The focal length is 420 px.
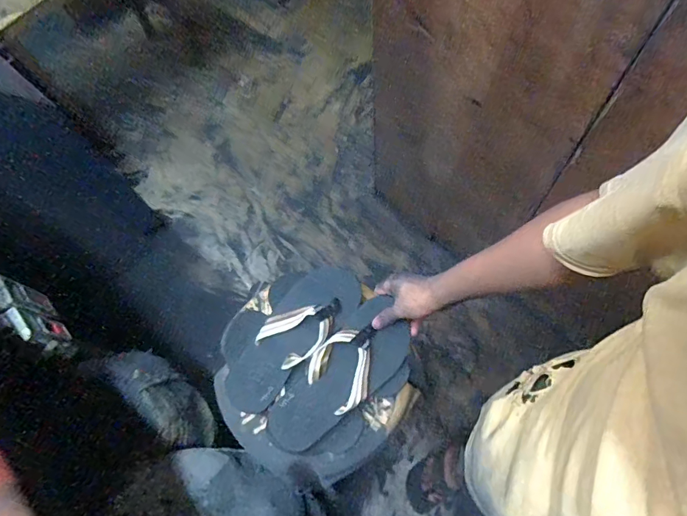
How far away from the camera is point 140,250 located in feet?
4.943

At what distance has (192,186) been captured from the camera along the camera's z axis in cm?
170.3

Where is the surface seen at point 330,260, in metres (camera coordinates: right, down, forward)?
(-0.048, 0.008, 1.558)

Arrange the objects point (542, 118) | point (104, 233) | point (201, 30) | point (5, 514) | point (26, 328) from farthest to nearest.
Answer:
point (201, 30)
point (104, 233)
point (542, 118)
point (26, 328)
point (5, 514)

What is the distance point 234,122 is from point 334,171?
524 millimetres

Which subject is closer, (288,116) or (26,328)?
(26,328)

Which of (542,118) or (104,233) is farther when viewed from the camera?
(104,233)

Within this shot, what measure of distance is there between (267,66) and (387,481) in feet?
5.714

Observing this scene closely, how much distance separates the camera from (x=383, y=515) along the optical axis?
3.956 feet

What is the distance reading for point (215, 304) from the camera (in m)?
1.448

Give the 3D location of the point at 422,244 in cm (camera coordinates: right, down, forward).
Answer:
(28.1, -4.8, 150.2)

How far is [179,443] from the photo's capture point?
75.5 centimetres

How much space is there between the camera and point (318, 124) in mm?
1774

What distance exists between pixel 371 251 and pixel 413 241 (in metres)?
0.156

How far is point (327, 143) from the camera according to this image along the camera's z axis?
1740 mm

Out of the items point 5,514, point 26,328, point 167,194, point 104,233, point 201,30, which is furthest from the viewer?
point 201,30

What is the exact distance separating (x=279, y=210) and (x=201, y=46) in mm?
872

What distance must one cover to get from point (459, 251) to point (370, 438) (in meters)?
0.931

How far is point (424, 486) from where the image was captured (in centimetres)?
123.5

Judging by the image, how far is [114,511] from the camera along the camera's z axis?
0.560 meters

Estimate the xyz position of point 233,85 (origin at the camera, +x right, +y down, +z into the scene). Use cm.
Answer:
(-49.4, -77.6, 190.7)

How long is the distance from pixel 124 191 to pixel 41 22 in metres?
0.683

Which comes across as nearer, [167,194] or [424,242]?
[424,242]
